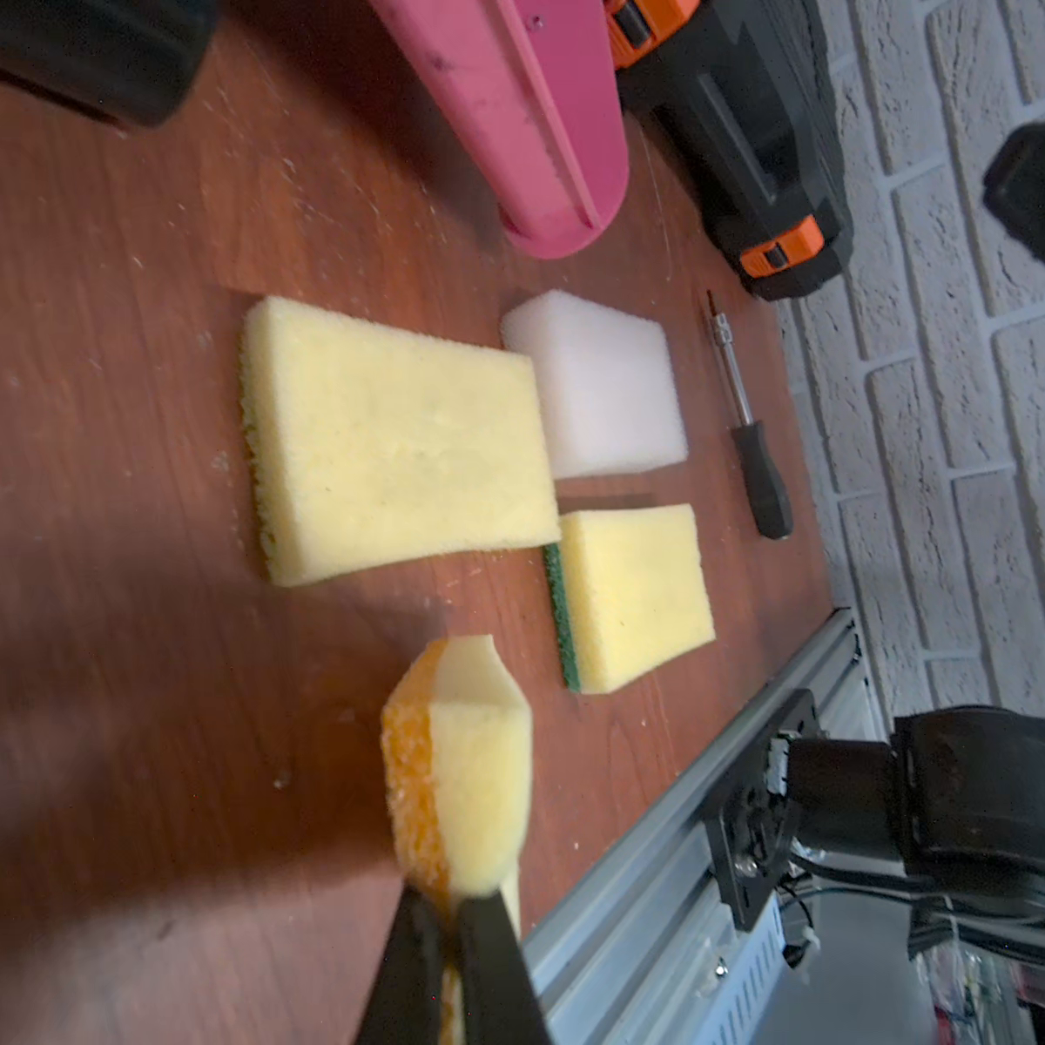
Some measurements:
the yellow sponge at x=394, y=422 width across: 3 inches
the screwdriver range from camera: 17 inches
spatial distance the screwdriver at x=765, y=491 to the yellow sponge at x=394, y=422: 14 inches
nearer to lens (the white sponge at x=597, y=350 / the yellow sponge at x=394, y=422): The yellow sponge
